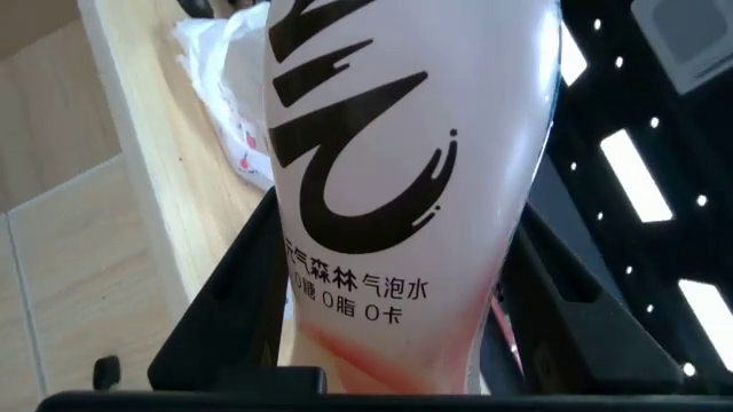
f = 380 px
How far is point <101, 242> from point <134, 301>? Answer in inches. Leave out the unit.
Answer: 2.5
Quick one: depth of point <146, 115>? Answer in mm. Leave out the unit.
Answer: 381
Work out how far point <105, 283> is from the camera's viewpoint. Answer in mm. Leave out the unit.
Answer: 314
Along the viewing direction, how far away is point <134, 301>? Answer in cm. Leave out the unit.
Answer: 30.6
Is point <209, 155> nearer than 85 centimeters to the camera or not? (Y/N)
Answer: Y.
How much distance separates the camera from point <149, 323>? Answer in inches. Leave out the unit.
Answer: 11.8
